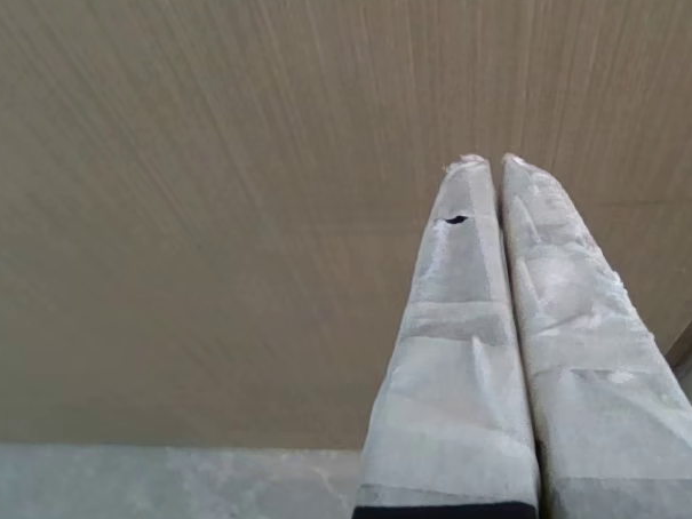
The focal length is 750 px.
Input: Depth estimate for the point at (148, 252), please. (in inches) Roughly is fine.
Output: 16 inches
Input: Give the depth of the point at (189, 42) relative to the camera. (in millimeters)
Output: 253 millimeters
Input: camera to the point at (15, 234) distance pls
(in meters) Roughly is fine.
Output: 0.40 meters
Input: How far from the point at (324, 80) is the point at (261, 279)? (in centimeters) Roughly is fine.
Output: 18 centimeters
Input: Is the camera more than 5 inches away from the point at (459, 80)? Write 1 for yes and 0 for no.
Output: 1
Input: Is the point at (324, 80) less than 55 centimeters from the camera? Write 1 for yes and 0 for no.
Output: 1
